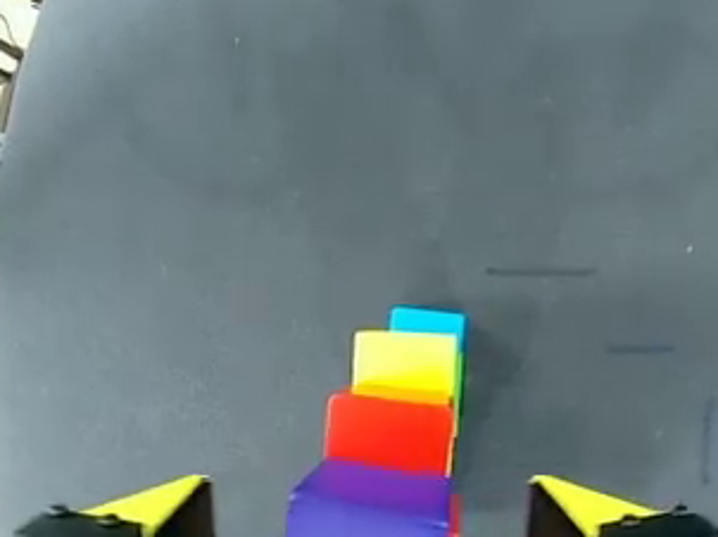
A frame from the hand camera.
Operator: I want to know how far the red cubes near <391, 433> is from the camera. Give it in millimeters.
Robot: 114 mm
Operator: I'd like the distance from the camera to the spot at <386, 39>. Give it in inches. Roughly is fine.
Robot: 10 in
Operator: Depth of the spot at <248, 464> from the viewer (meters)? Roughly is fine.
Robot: 0.24 m
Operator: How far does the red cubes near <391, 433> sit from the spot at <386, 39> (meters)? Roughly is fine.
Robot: 0.21 m
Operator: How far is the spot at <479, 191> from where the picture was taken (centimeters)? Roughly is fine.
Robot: 23 cm
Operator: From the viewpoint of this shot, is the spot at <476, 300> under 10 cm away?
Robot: No
